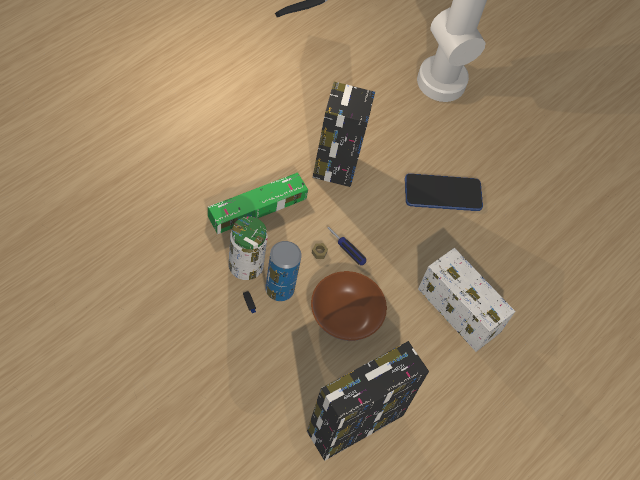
Please compute the straight-line distance between the box at (342, 133) and the jar at (247, 248).

0.28 m

Please compute the straight-line distance between the can at (283, 270) and pixel (377, 144).

0.43 m

Please compute the straight-line distance between the screwdriver at (350, 249) and pixel (133, 217).

0.41 m

Please compute the straight-line distance between pixel (358, 402) and pixel (356, 274).

0.35 m

